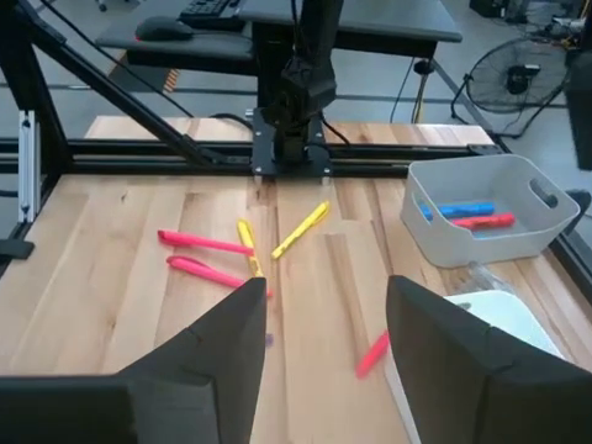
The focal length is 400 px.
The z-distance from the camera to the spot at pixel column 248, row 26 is 94.2cm.
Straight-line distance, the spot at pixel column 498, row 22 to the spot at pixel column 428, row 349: 529.8cm.
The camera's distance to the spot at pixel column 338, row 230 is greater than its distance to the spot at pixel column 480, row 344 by 50.3cm.
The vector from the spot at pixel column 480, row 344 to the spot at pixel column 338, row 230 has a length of 50.4cm.
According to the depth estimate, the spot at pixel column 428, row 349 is 8.0cm from the camera.
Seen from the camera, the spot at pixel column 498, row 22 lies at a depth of 437.4cm.
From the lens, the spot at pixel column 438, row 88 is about 305.8cm away.
